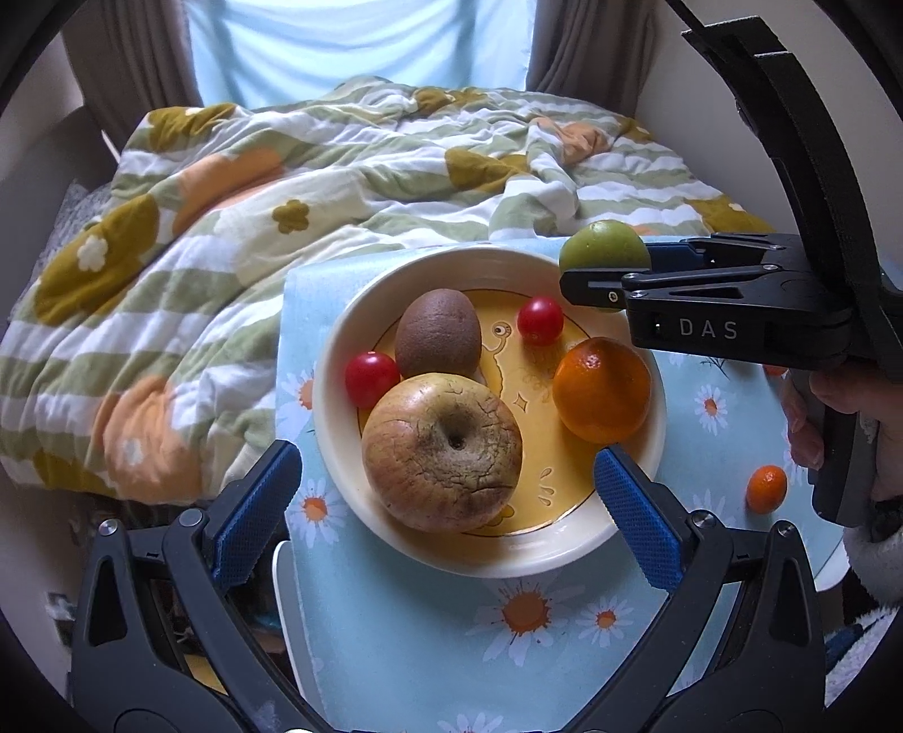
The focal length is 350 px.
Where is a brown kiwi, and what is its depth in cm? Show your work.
Pixel: (437, 337)
Opposite edges: (396, 333), (480, 332)
Apparent size = √((480 - 396)² + (333 - 332)²) = 84 px
Real size ≈ 4.7 cm
Distance from the camera = focal length · real size / apparent size = 350 · 4.7 / 84 = 19.6 cm
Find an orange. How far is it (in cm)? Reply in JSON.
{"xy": [603, 383], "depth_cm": 16.1}
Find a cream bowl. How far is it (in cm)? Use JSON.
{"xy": [553, 546], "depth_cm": 14.5}
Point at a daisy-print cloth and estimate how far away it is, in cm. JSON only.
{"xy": [384, 635], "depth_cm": 13.6}
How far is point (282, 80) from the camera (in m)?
0.914
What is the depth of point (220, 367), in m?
0.380
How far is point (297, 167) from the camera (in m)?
0.625
